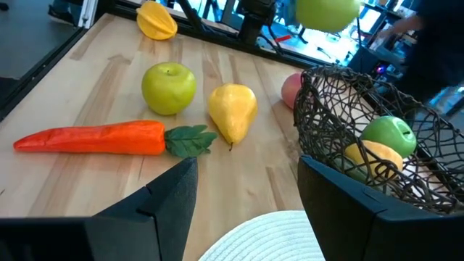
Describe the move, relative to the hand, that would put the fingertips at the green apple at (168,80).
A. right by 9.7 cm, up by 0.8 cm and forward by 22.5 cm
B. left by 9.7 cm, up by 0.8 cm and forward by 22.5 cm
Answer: B. left by 9.7 cm, up by 0.8 cm and forward by 22.5 cm
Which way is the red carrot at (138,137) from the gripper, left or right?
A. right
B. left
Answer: B. left
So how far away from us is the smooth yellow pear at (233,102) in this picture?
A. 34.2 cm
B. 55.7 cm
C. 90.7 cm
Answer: A. 34.2 cm
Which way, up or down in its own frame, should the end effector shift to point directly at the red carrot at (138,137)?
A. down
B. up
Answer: A. down
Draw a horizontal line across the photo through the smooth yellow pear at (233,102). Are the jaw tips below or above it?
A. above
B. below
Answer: B. below
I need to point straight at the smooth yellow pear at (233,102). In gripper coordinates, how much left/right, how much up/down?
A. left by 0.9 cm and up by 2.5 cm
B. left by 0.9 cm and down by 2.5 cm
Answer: B. left by 0.9 cm and down by 2.5 cm
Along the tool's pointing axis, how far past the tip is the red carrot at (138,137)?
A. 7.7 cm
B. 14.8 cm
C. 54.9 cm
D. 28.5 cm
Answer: B. 14.8 cm
